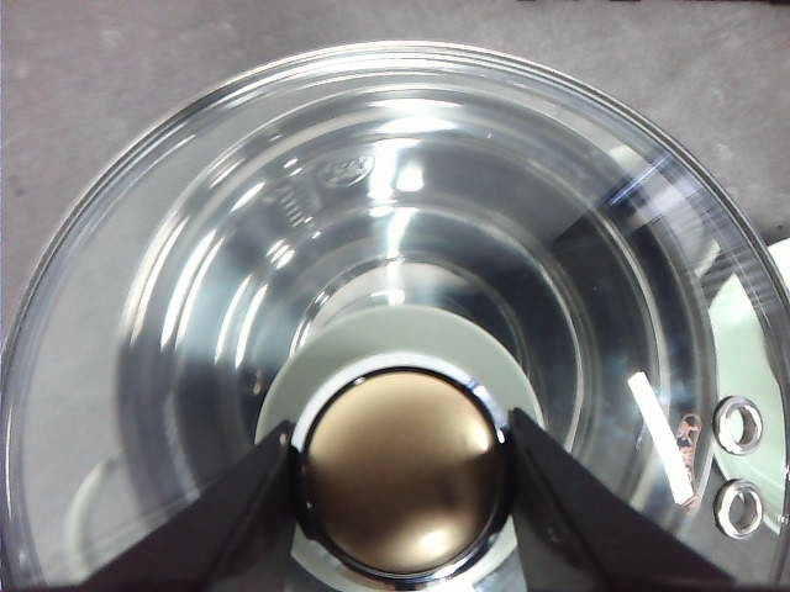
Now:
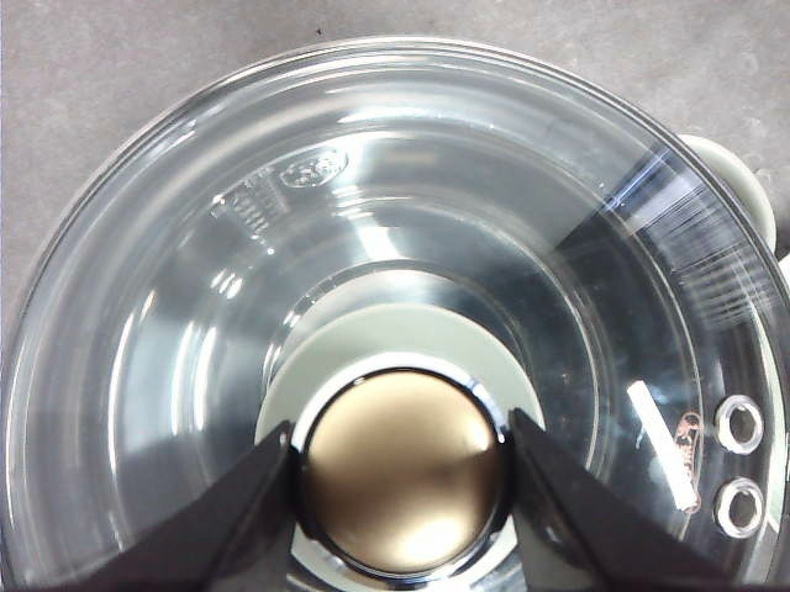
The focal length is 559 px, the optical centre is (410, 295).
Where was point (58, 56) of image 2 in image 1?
[121, 83]
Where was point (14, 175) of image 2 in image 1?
[79, 182]
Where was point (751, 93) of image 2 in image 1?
[718, 122]
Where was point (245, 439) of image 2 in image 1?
hidden
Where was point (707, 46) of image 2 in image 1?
[679, 83]
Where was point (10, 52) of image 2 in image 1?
[79, 79]
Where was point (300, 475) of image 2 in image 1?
moved
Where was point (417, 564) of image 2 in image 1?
moved
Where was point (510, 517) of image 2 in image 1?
moved
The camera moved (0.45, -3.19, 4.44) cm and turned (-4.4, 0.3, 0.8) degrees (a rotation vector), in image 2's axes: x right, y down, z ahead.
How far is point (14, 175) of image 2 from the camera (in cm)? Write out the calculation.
Match in image 1: (79, 182)
Lens distortion: small
With the camera's turn undone = (79, 182) rotated by (4.4, -0.3, -0.8) degrees = (67, 141)
Parallax in x = 67 - 14 = 53 px
Pixels from centre = 67 - 410 = -343 px
Depth = (focal length × move right - pixels from centre × move ahead) / parallax = (559 × 0.45 - (-343) × 4.44) / 53 = (251.55 - (-1522.92)) / 53 = 1774.47 / 53 = 33.5 cm
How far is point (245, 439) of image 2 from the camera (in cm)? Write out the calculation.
Match in image 1: hidden, so can't triangulate
Depth by eye ≈ 22.6 cm
